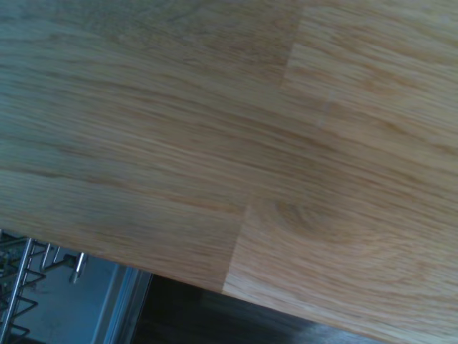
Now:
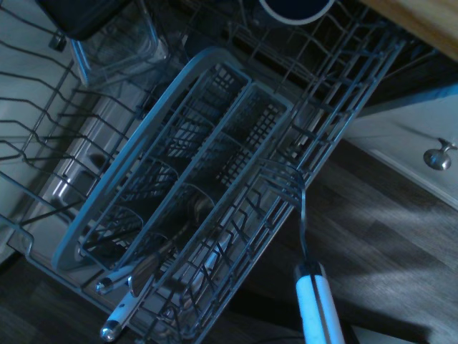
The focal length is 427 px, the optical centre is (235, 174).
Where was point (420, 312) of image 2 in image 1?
out of view
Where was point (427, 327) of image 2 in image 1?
out of view
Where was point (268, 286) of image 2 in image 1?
out of view
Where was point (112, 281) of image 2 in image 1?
out of view
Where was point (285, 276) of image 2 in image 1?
out of view
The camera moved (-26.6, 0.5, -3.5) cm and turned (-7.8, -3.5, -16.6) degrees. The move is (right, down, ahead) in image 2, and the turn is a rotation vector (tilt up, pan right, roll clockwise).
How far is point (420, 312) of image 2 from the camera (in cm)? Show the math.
Match in image 1: out of view, so can't triangulate
Depth ≈ 125.2 cm
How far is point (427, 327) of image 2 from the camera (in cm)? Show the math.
Match in image 1: out of view, so can't triangulate
Depth ≈ 125.5 cm
